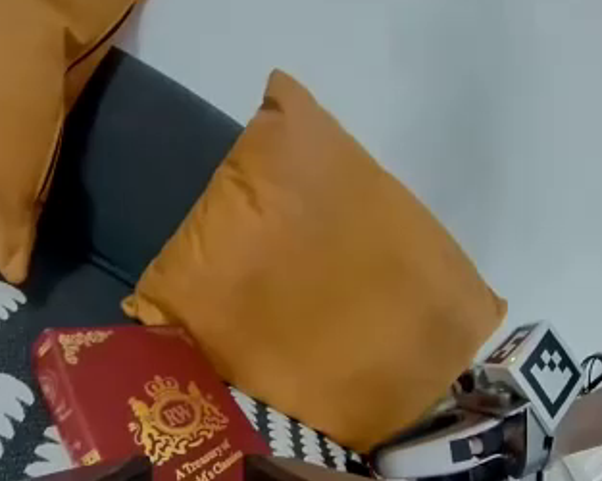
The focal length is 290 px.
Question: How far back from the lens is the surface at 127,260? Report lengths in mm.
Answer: 390 millimetres

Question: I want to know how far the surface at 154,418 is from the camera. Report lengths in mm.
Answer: 175 millimetres

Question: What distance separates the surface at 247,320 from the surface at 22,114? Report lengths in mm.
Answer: 322 millimetres

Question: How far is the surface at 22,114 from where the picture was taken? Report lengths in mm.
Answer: 180 millimetres

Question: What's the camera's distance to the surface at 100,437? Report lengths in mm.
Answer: 128 millimetres

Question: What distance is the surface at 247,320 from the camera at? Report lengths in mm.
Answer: 340 millimetres

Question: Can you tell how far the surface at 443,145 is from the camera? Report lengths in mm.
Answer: 583 millimetres

